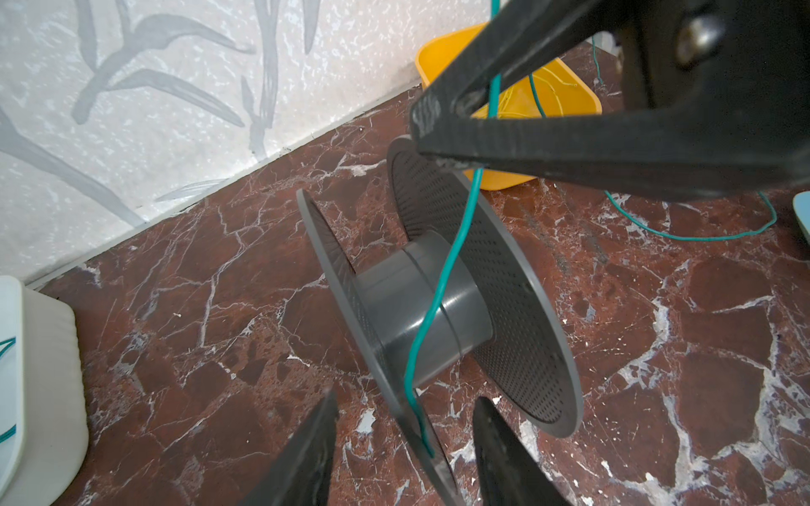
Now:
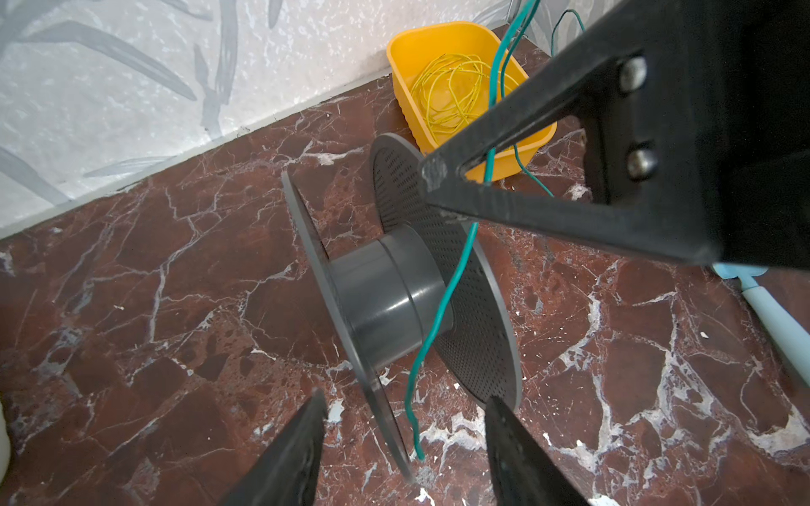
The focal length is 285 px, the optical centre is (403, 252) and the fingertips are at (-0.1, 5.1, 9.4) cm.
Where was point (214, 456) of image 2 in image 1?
[251, 459]
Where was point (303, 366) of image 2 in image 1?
[335, 373]
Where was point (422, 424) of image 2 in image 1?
[457, 441]
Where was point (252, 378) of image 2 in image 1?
[288, 384]
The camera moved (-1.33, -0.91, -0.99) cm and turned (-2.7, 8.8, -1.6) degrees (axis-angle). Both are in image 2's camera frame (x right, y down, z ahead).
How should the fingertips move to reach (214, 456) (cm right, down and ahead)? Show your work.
Same point in image 1: (251, 459)
Lens distortion: small
With the camera's turn undone = (251, 459) rotated by (2.7, -8.8, 1.6) degrees = (190, 454)
Shift in x = 190 - 214 = -24 px
Pixels from centre = 190 - 403 = -213 px
Depth = (focal length · move right - pixels from centre · move ahead) / shift = (285 · (-1.33) - (-213) · (-0.99)) / (-24) = (-379.05 - 210.87) / (-24) = -589.92 / (-24) = 24.6 cm
Right of the camera ≈ -16.4 cm
Down from the camera ≈ 16.6 cm
Offset = (right, down, depth) - fingertips = (-16.4, 16.6, 24.6) - (-0.1, 5.1, 9.4) = (-16.3, 11.5, 15.2) cm
Between the fingers? no
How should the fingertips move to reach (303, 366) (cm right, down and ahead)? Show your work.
Same point in image 1: (335, 373)
Lens distortion: small
With the camera's turn undone = (335, 373) rotated by (2.7, -8.8, 1.6) degrees = (285, 361)
Shift in x = 285 - 303 = -18 px
Pixels from centre = 285 - 403 = -118 px
Depth = (focal length · move right - pixels from centre · move ahead) / shift = (285 · (-1.33) - (-118) · (-0.99)) / (-18) = (-379.05 - 116.82) / (-18) = -495.87 / (-18) = 27.5 cm
Right of the camera ≈ -9.8 cm
Down from the camera ≈ 10.4 cm
Offset = (right, down, depth) - fingertips = (-9.8, 10.4, 27.5) - (-0.1, 5.1, 9.4) = (-9.7, 5.3, 18.1) cm
Between the fingers? no
